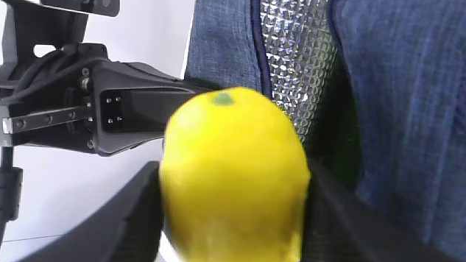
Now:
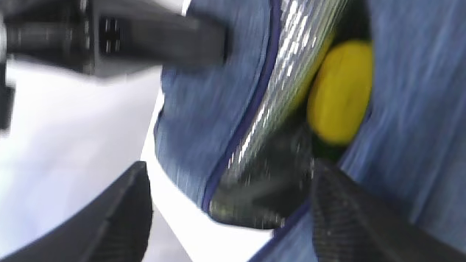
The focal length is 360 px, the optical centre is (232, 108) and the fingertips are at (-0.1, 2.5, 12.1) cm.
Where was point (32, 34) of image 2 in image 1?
[37, 117]
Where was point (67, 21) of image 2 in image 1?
[70, 101]
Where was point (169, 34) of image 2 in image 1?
[167, 101]
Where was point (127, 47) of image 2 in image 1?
[128, 119]
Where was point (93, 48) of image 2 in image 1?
[95, 124]
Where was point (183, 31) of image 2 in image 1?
[180, 97]
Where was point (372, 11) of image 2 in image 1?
[352, 77]
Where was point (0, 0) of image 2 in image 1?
[6, 87]
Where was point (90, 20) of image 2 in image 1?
[92, 97]
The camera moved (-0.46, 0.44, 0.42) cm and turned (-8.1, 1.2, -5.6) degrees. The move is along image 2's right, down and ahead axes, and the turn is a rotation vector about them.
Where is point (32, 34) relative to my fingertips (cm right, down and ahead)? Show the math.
In image 1: (37, 117)
Lens distortion: small
Without the rotation = (37, 117) rotated by (8.1, -1.2, 5.6) degrees = (28, 46)
Parallax in y = 46 − 34 = 12 px
Pixels from centre = 46 − 108 = -62 px
Depth = (focal length × move down − pixels from centre × move ahead) ÷ parallax = (360 × 0.44 − (-62) × 0.42) ÷ 12 = (158.4 − (-26.04)) ÷ 12 = 184.44 ÷ 12 = 15.4 cm
Right of the camera = (x − centre x) × depth ÷ focal length = (32 − 232) × 15.4 ÷ 360 = -8.6 cm
Down from the camera = (y − centre y) × depth ÷ focal length = (34 − 108) × 15.4 ÷ 360 = -3.2 cm
From the fingertips = (right, down, depth) − fingertips = (-8.6, -3.2, 15.4) − (-0.1, 2.5, 12.1) = (-8.5, -5.7, 3.3) cm
Between the fingers? no
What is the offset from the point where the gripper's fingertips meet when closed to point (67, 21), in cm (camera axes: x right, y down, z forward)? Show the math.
In image 1: (70, 101)
Lens distortion: small, but there's too little parallax to triangulate reliably
Depth ≈ 18.1 cm
Right of the camera = (x − centre x) × depth ÷ focal length = (67 − 232) × 18.1 ÷ 360 = -8.3 cm
Down from the camera = (y − centre y) × depth ÷ focal length = (21 − 108) × 18.1 ÷ 360 = -4.4 cm
From the fingertips = (right, down, depth) − fingertips = (-8.3, -4.4, 18.1) − (-0.1, 2.5, 12.1) = (-8.2, -6.9, 6.0) cm
Between the fingers? no
